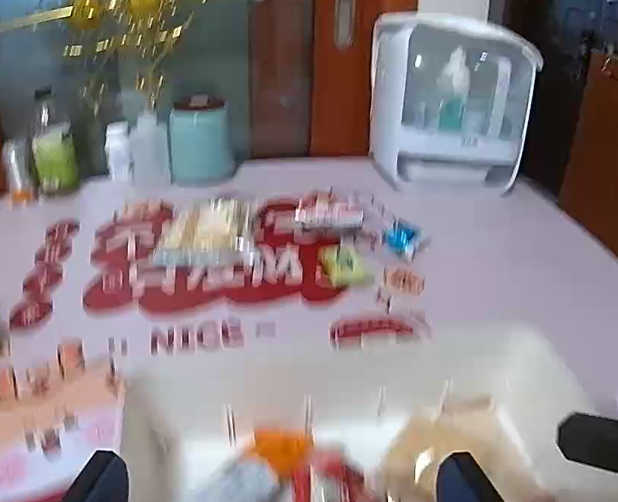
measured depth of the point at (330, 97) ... 855 mm
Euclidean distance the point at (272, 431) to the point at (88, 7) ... 755 mm
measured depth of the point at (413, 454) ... 303 mm
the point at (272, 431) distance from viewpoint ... 329 mm
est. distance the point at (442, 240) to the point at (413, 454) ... 392 mm
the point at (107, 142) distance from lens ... 736 mm
